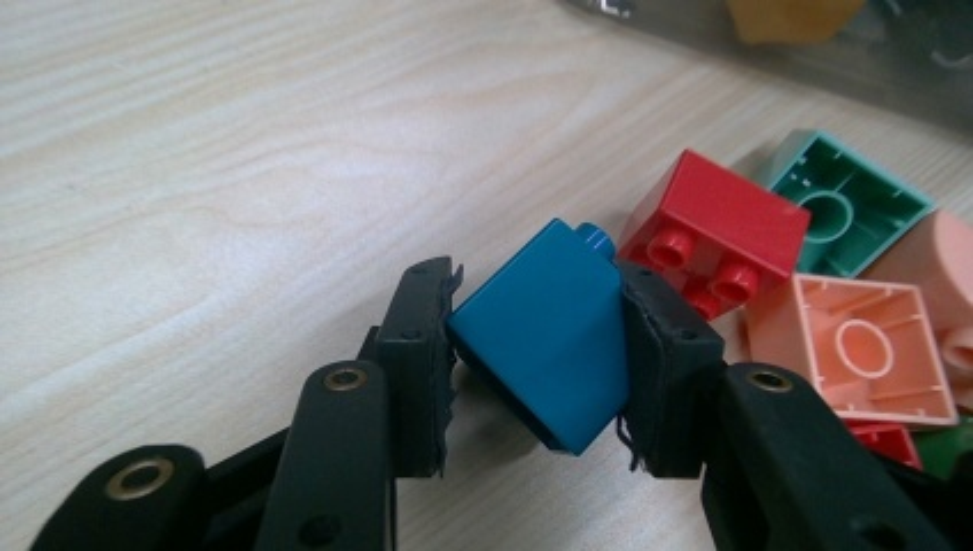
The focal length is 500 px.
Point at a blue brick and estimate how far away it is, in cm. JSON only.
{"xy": [545, 334], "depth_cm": 8.8}
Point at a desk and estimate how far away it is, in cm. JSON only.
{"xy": [209, 173], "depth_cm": 13.2}
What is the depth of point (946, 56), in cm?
16.4
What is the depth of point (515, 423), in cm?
11.8
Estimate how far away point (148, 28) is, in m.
0.15
